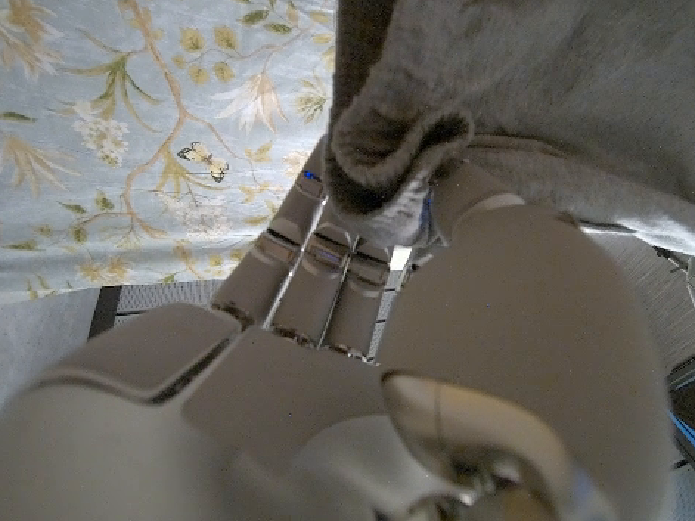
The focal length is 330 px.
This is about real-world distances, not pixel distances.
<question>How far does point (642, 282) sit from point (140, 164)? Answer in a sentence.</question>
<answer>Point (140, 164) and point (642, 282) are 2329 mm apart.</answer>
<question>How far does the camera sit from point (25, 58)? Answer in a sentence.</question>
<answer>The distance from the camera to point (25, 58) is 494 mm.</answer>
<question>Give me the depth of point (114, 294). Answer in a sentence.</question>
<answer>From where the picture was taken, point (114, 294) is about 1557 mm away.</answer>
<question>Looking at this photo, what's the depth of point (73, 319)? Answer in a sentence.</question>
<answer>Point (73, 319) lies at roughly 1308 mm from the camera.</answer>
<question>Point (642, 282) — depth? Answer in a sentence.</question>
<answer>The image puts point (642, 282) at a depth of 1733 mm.</answer>
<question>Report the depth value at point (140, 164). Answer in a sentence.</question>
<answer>Point (140, 164) sits 619 mm from the camera.</answer>
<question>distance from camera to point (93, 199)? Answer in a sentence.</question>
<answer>The camera depth at point (93, 199) is 639 mm.</answer>
